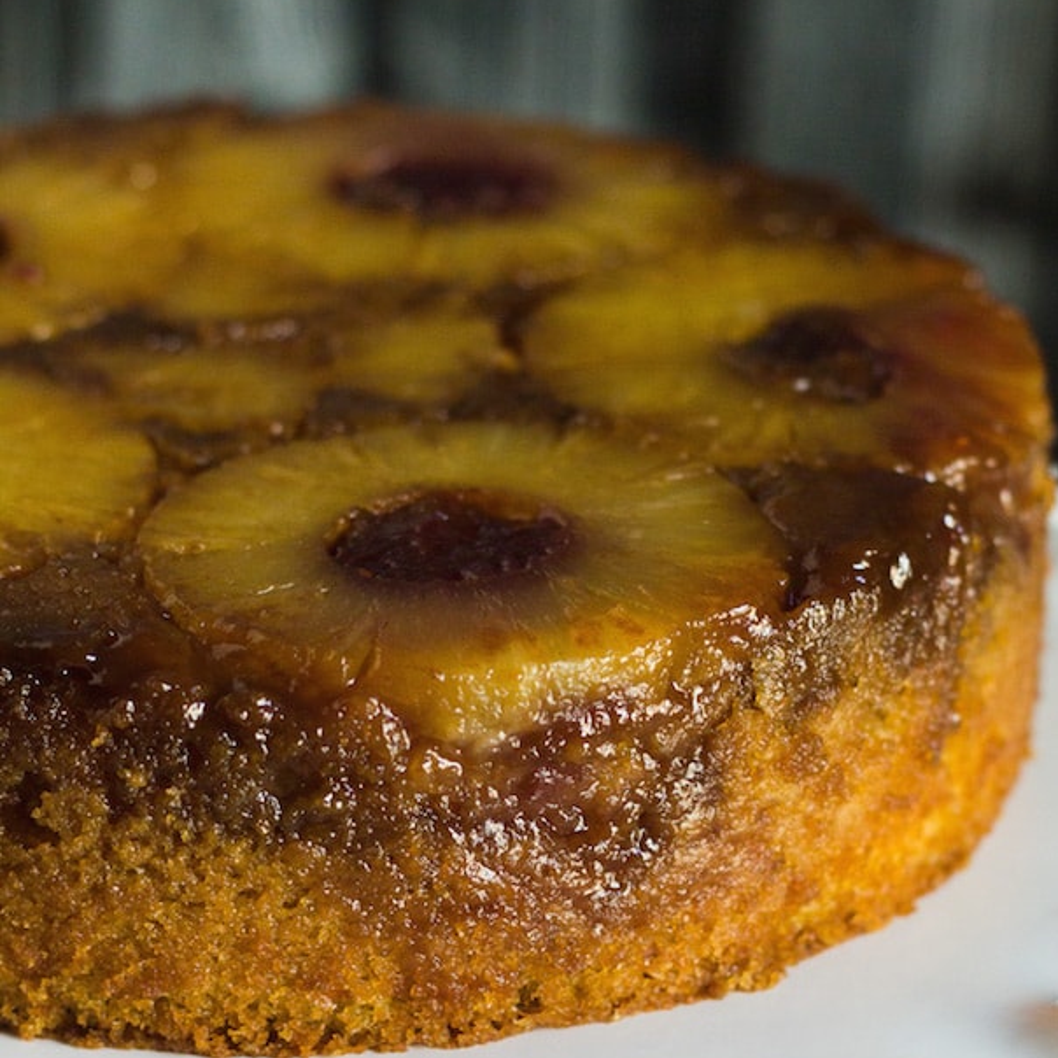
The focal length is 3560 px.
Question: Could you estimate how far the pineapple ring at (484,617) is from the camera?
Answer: 43.8 cm.

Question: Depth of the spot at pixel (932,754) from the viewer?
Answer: 48.4 cm.

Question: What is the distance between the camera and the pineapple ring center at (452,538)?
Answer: 44.9 cm.

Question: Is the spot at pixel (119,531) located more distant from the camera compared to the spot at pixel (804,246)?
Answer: Nope.

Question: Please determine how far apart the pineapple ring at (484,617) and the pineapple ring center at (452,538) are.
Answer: 1.6 cm.

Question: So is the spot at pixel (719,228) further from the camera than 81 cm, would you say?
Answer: Nope.

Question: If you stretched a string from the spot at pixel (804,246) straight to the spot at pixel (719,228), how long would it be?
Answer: 1.7 cm.

